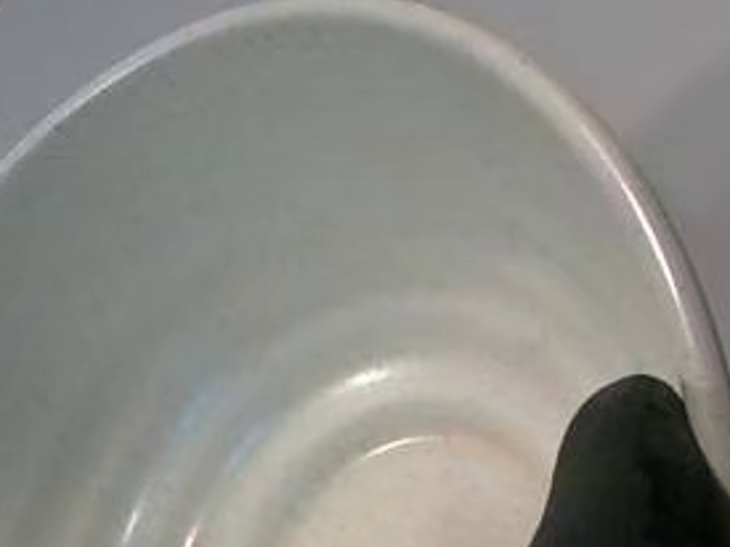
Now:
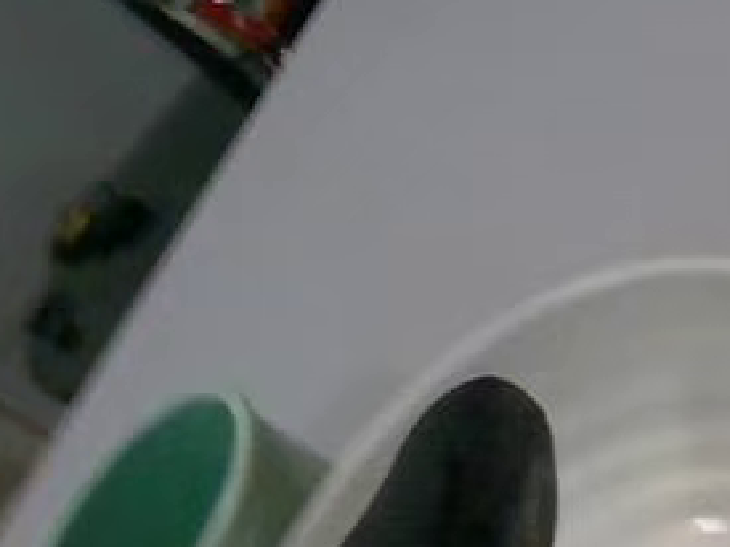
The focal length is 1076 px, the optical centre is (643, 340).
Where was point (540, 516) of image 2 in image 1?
on the gripper
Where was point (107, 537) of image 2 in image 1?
out of view
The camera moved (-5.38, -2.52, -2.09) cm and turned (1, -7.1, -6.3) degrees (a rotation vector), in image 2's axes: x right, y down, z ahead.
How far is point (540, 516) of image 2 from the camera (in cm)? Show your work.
Match in image 1: it moves with the camera, so can't triangulate
Estimated depth ≈ 8.5 cm
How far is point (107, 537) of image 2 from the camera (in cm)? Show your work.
Match in image 1: out of view, so can't triangulate
Estimated depth ≈ 29.6 cm
